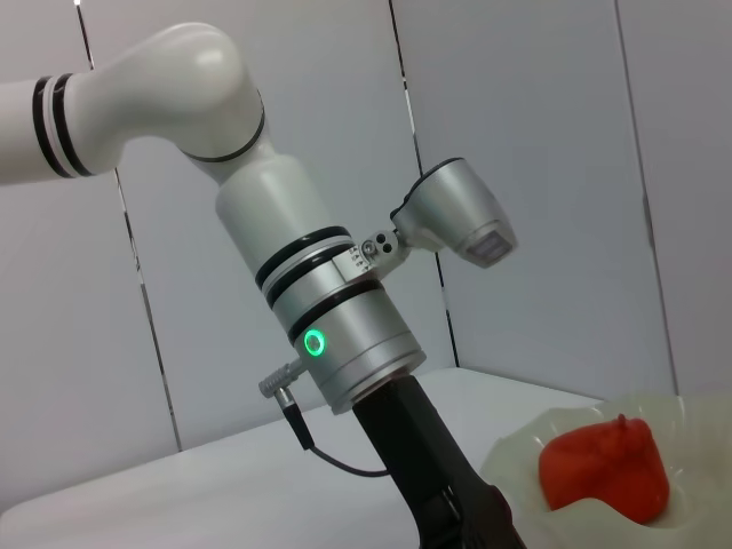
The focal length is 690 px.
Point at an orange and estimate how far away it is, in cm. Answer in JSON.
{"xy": [604, 467], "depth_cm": 46.8}
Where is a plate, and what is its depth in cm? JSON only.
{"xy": [698, 480], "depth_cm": 51.0}
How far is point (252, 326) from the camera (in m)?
0.931
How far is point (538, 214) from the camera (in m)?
0.783
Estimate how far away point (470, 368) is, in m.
1.013
